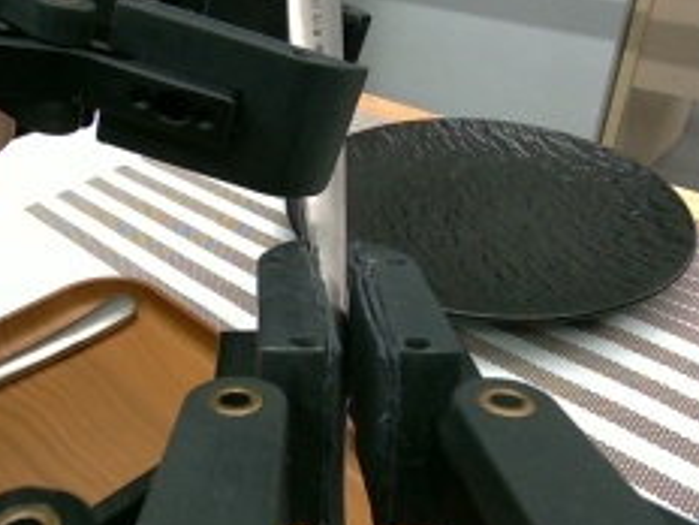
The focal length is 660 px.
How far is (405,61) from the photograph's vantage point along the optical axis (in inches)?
63.48

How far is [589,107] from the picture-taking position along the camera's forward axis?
1416 mm

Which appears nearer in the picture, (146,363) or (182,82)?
(182,82)

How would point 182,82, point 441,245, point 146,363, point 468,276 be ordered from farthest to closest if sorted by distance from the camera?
point 441,245 > point 468,276 > point 146,363 > point 182,82

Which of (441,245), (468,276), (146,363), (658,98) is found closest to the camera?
(146,363)

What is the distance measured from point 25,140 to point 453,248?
0.33 m

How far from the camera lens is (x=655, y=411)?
0.27 m

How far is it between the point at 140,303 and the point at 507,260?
184 millimetres

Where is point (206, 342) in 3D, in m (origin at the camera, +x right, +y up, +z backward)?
(-0.064, -0.035, -0.286)

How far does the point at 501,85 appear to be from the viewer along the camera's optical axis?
1502 millimetres

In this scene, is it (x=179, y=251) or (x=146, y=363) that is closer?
(x=146, y=363)

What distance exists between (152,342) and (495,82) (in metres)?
1.35

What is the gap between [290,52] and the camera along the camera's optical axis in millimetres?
103

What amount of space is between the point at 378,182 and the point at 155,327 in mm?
166

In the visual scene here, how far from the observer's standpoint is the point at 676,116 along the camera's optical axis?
1.77 m

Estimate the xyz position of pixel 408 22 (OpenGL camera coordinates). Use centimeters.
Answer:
(13.4, 56.4, -155.6)

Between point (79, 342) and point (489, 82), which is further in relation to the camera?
point (489, 82)

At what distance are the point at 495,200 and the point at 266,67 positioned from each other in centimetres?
30.4

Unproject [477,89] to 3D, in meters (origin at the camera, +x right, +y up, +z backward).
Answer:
(0.288, 0.397, -1.536)

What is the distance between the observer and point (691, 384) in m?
0.28

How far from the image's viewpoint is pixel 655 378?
0.29m

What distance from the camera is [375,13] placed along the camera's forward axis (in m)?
1.60

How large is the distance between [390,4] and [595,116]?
532mm
